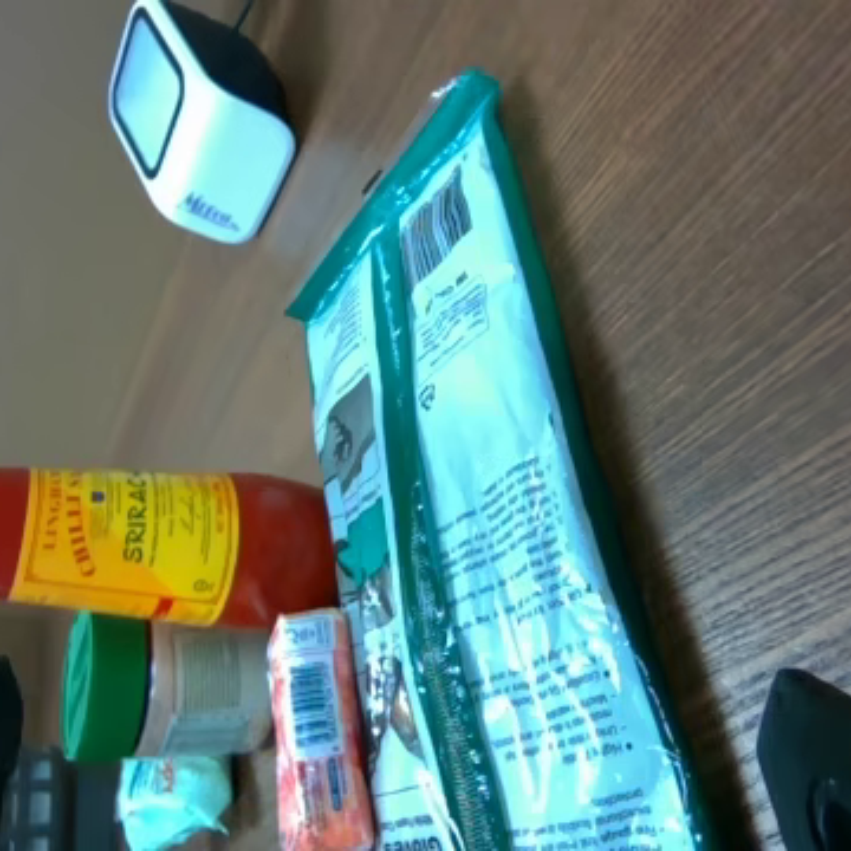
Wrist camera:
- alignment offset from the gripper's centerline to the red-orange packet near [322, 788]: 2.1 cm left, 12.3 cm down
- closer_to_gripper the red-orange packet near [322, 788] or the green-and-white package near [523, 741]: green-and-white package
